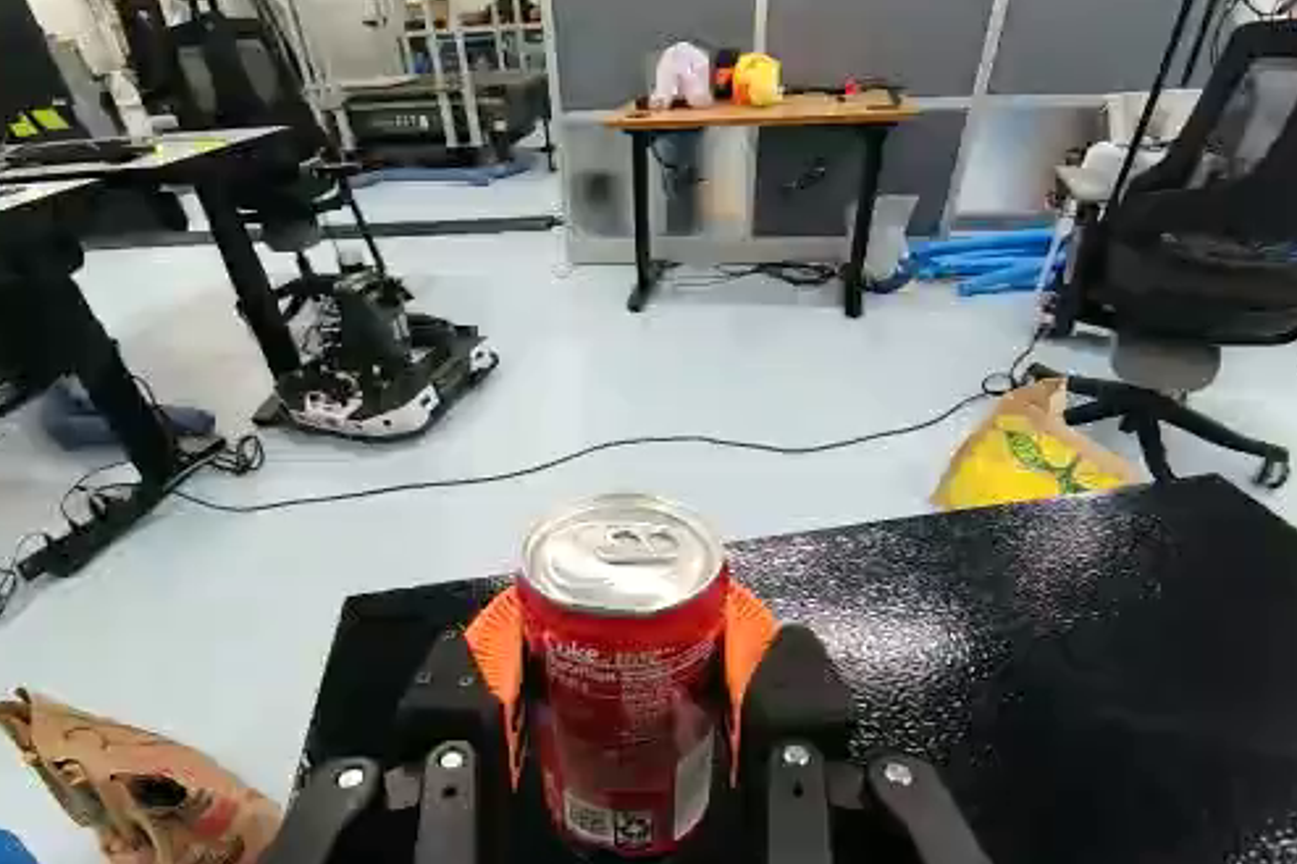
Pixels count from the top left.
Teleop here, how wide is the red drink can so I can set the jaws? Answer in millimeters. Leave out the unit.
44
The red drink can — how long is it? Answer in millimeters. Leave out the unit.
111
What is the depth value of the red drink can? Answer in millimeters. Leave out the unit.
165
